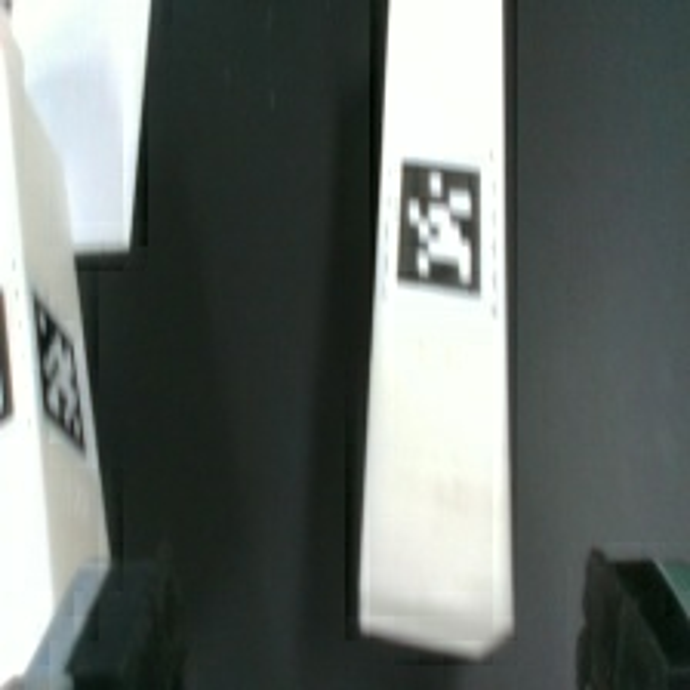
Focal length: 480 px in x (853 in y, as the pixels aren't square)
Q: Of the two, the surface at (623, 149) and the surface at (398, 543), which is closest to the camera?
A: Looks like the surface at (398, 543).
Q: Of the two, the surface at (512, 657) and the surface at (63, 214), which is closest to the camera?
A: Looks like the surface at (512, 657).
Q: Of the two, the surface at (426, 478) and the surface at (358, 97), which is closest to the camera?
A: Looks like the surface at (426, 478).
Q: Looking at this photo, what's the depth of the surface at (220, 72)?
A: It's about 17.2 centimetres away.
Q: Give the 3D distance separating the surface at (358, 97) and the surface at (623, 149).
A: That's roughly 8.8 centimetres.
